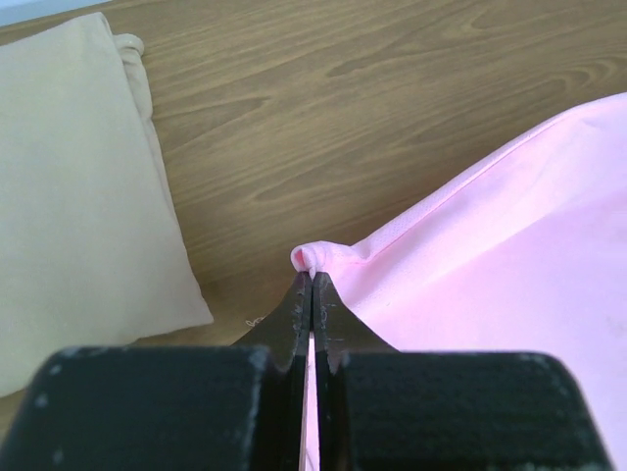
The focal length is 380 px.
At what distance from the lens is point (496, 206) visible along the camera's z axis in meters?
0.237

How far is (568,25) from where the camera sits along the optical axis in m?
0.330

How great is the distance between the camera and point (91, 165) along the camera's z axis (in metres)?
0.234

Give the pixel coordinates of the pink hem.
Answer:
(323, 257)

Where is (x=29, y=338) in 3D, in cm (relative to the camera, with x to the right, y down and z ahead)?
(-15.3, 5.7, 20.2)

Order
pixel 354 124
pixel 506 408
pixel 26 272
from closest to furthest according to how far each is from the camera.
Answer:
pixel 506 408
pixel 26 272
pixel 354 124

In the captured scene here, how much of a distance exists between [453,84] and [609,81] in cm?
13.7

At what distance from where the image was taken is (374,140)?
0.288 m

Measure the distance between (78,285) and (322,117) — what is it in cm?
19.6

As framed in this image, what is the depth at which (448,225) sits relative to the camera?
22.6cm

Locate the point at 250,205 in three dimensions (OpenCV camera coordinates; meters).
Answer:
(-0.046, -0.018, 0.268)

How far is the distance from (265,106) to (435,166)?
0.441ft

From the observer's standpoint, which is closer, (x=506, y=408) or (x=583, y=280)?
(x=506, y=408)

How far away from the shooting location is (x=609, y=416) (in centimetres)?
23.7

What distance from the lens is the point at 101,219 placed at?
0.734ft

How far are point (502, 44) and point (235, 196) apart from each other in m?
0.254

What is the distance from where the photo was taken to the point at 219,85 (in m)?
0.290

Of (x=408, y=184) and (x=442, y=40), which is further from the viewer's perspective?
(x=442, y=40)
